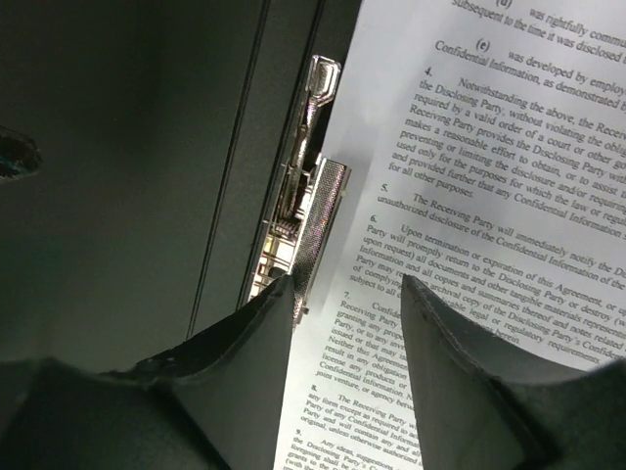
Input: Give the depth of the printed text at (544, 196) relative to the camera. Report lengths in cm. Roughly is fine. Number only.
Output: 14
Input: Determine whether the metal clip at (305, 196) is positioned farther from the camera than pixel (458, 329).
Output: Yes
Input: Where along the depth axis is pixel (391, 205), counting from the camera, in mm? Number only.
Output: 160
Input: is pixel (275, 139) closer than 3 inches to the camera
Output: No
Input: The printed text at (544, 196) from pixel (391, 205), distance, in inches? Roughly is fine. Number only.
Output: 2
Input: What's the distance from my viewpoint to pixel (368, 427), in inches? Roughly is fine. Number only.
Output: 7
